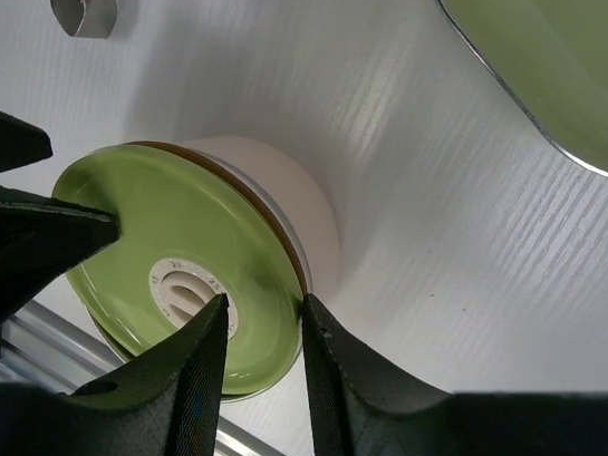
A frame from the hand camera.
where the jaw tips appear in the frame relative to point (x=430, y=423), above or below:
above
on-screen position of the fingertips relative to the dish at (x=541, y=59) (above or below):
below
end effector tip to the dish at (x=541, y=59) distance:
0.136 meters
